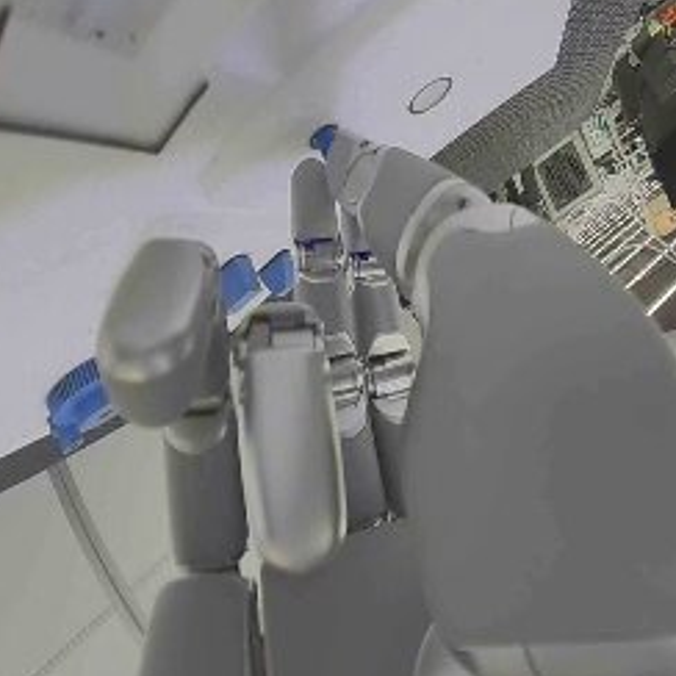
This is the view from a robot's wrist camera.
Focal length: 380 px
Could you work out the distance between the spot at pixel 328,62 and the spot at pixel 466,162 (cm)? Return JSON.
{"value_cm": 24.4}

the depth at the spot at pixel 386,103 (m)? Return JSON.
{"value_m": 0.134}

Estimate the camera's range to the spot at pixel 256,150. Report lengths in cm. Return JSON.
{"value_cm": 12.0}

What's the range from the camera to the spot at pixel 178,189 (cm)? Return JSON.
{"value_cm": 11.5}

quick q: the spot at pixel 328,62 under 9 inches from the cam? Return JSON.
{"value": true}

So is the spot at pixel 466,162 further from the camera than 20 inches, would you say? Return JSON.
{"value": false}

